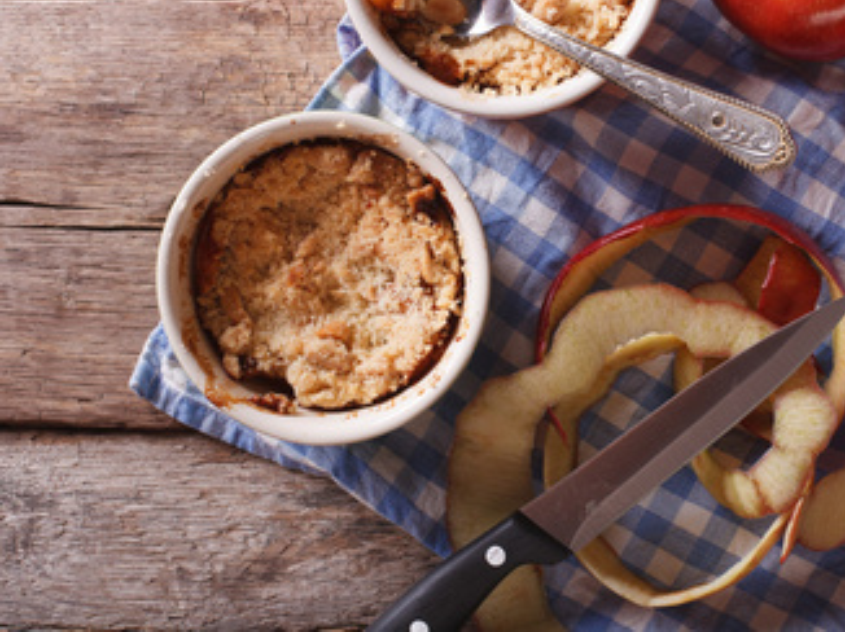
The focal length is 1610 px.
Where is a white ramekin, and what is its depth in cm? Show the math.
Position in the image: (206, 350)
Opposite edges: (198, 169), (434, 402)
Span in the image = √((434 − 198)² + (402 − 169)²) = 332 px
Physical span ≈ 9.5 cm
Depth = focal length × physical span / span in the image = 1610 × 9.5 / 332 = 46.1 cm
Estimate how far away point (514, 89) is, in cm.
47.1
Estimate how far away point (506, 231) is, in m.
0.505
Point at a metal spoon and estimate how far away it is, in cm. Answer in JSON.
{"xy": [631, 76], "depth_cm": 45.8}
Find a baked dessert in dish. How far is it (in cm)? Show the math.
Position in the image: (330, 275)
Opposite edges: (265, 405), (387, 154)
Span in the image = √((387 − 265)² + (405 − 154)²) = 279 px
Physical span ≈ 8.2 cm
Depth = focal length × physical span / span in the image = 1610 × 8.2 / 279 = 47.3 cm
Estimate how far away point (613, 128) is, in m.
0.507
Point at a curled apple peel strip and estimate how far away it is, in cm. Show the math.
Position in the image: (794, 397)
Opposite edges: (706, 594), (742, 211)
Span in the image = √((742 − 706)² + (594 − 211)²) = 385 px
Physical span ≈ 11.7 cm
Depth = focal length × physical span / span in the image = 1610 × 11.7 / 385 = 48.9 cm
